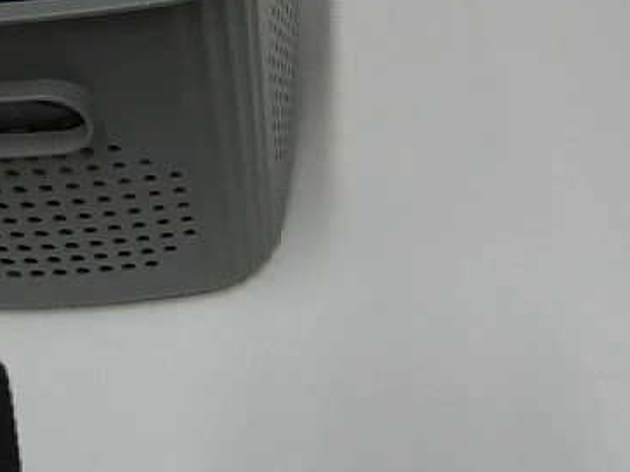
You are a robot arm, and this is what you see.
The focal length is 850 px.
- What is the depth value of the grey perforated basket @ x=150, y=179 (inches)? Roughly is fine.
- 14 inches from the camera.
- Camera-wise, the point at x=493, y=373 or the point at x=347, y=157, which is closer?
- The point at x=493, y=373, I think.
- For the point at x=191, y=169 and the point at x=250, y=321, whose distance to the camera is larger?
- The point at x=250, y=321 is farther.
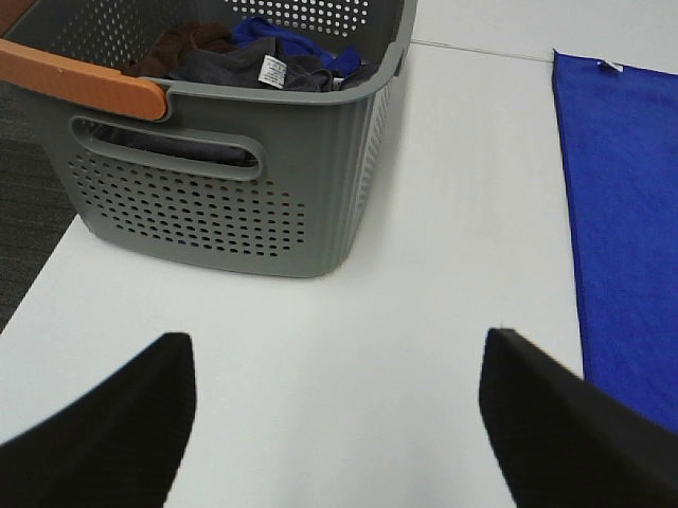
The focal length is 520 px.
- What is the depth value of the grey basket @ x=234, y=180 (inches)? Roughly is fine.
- 13 inches from the camera.
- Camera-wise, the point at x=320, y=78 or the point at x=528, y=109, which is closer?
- The point at x=320, y=78, I think.
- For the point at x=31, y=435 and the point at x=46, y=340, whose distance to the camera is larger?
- The point at x=46, y=340 is farther.
